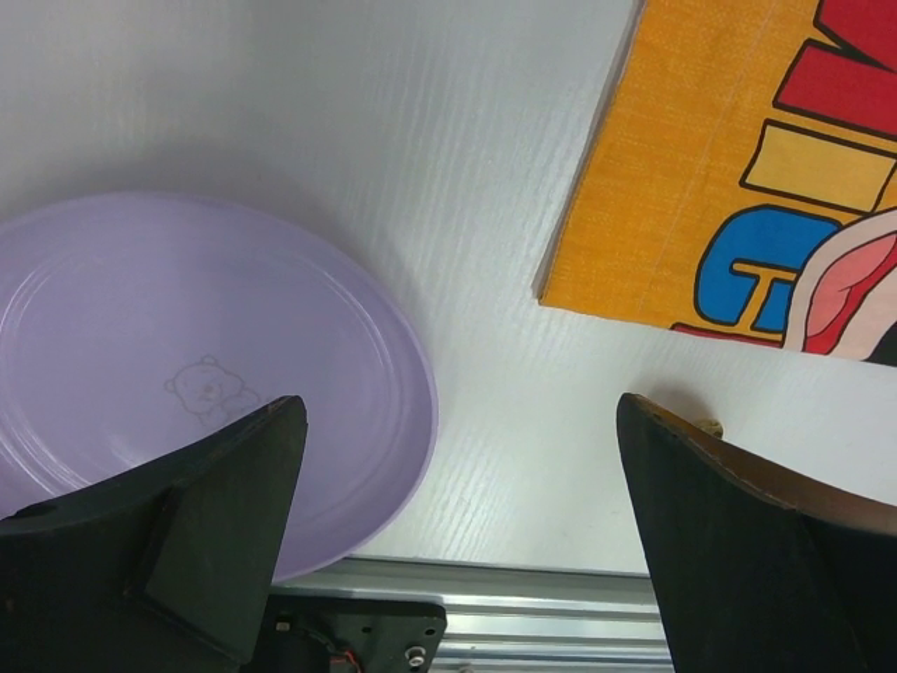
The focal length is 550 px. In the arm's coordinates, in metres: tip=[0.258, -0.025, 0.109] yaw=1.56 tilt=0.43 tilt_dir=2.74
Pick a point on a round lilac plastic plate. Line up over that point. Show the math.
Round lilac plastic plate: pixel (160, 314)
Going straight down, the gripper lands at: (423, 279)
Gap right in the image ≈ -0.110 m
Gap up in the image ≈ -0.008 m
Image right, in the arm's axes = (cos(yaw), sin(yaw)) = (cos(1.56), sin(1.56)) = (0.011, 1.000)
Image up, in the arm's axes = (-sin(yaw), cos(yaw)) = (-1.000, 0.011)
Move = gap right * image right + gap up * image up = -0.110 * (0.011, 1.000) + (-0.008) * (-1.000, 0.011) = (0.007, -0.110) m
Goal = tip + move = (0.258, -0.025) + (0.007, -0.110) = (0.265, -0.135) m
Length of the move = sqrt(0.007^2 + (-0.110)^2) = 0.110 m
Lined up before the move (within 0.02 m)? 0.110 >= 0.02, so no
